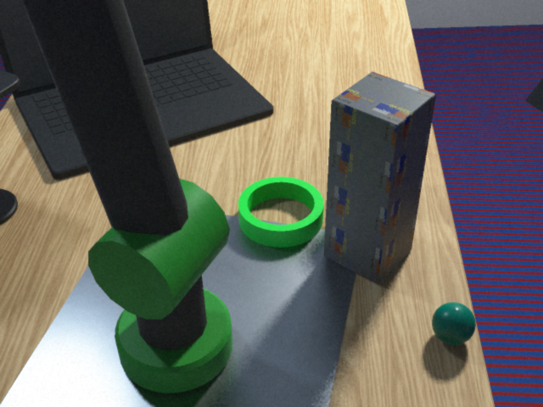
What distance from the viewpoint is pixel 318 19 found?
3.958 feet

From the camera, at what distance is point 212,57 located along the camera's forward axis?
108.0 centimetres

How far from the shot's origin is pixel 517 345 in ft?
6.018

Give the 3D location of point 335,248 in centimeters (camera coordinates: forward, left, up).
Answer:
(72.8, -6.7, -4.7)

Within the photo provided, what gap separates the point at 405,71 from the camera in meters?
1.061

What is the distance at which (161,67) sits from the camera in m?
1.054

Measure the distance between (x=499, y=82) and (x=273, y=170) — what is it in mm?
2288

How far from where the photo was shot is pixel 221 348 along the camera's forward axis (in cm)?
61.4

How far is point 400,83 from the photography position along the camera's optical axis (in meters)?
0.645

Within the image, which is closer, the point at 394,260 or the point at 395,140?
the point at 395,140

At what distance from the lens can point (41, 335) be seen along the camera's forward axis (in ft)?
2.196

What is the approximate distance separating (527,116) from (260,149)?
207.1cm

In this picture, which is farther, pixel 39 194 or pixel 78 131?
pixel 39 194

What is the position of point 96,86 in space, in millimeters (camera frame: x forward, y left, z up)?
(458, 116, 78)

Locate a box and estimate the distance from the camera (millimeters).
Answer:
[375, 173], 636 millimeters

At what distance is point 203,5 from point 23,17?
0.266 meters

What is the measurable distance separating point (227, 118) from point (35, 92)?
0.290 m

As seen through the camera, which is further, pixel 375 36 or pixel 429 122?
pixel 375 36
